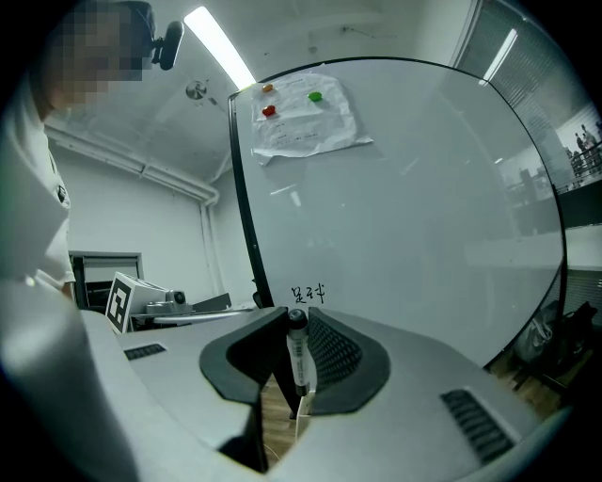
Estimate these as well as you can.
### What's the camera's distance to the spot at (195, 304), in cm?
~156.0 centimeters

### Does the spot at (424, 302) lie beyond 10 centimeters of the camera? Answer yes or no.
yes

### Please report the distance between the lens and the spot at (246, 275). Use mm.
~2279 millimeters

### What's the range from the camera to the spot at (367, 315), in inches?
~7.2 inches

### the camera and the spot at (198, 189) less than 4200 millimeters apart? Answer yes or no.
yes

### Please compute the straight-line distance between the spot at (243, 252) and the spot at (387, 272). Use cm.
~242.5 centimeters

